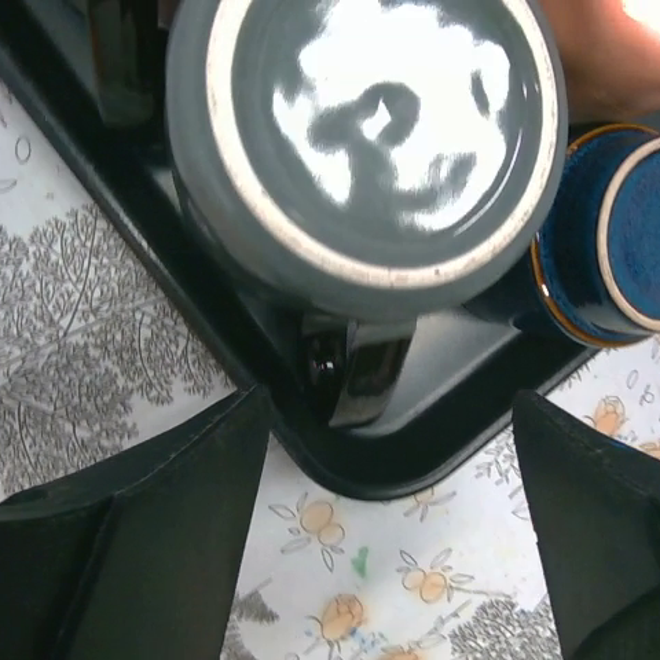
- the navy mug at (x=655, y=227) camera distance: 137 mm
- tool tip to the dark grey mug at (x=378, y=138) along axis: 11 mm
- the navy mug at (x=655, y=227) side relative to gripper (left/right): right
